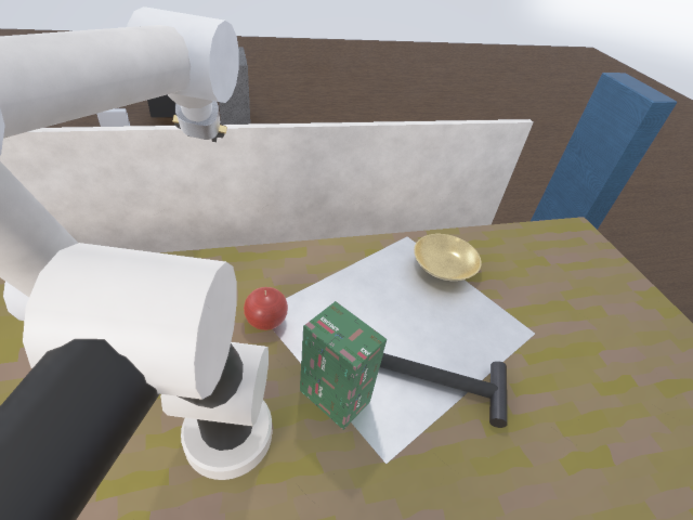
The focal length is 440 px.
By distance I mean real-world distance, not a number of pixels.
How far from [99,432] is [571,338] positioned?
83.0 cm

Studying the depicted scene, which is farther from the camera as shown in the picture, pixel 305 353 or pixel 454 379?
pixel 454 379

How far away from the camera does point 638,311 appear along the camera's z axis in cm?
91.8

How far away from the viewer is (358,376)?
0.576m

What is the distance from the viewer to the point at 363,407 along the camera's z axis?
0.684 metres

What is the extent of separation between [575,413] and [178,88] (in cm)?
78.0

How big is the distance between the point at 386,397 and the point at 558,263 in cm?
56.0

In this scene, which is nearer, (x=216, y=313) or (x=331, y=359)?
(x=216, y=313)

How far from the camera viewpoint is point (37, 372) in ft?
0.825

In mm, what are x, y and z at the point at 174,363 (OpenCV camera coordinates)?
(-103, 62, 261)

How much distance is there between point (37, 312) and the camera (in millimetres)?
258

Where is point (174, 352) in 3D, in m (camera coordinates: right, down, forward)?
(-0.102, 0.055, 0.260)

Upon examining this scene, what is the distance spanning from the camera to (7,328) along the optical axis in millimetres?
732

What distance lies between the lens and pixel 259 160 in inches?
46.99

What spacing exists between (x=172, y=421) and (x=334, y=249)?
47.2 cm

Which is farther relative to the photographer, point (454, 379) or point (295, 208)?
point (295, 208)

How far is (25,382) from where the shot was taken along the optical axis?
249 mm

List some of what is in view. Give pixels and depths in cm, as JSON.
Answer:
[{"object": "bowl", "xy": [447, 257], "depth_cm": 97.6}, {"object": "hammer", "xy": [460, 382], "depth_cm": 71.7}, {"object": "box", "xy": [340, 363], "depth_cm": 57.0}]
